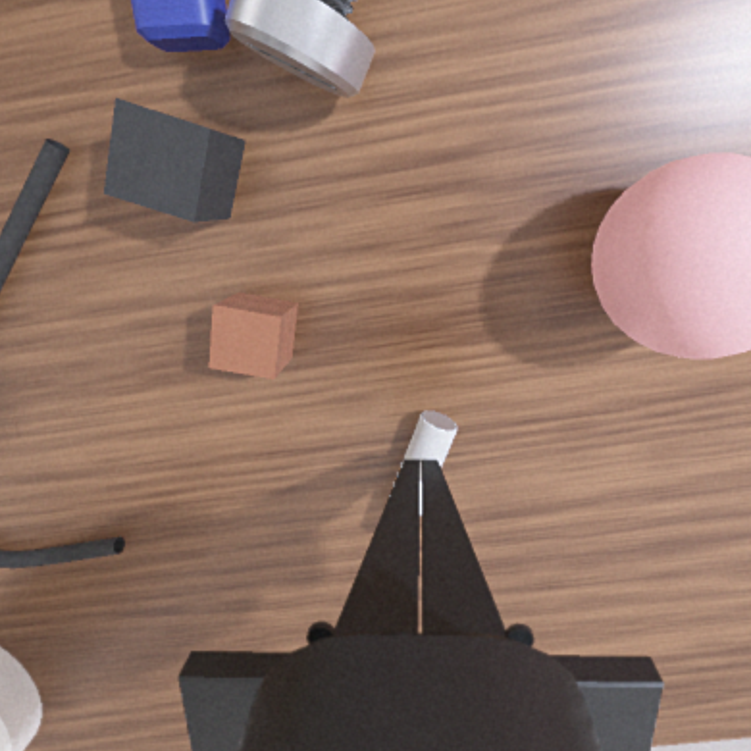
Q: left or right of the gripper, the ball?
A: right
Q: How far off is the block located at x=253, y=334 from the fingertips in each gripper direction?
A: 54 mm left, 50 mm up, 3 mm back
Q: From the fingertips, how far forward (along the gripper axis) is pixel x=54, y=35?
A: 20 mm
Q: How far do I need to slide sideways to line up with the cube located at x=172, y=164?
A: 70 mm left
Q: left/right distance from the fingertips to pixel x=54, y=35
A: 115 mm left
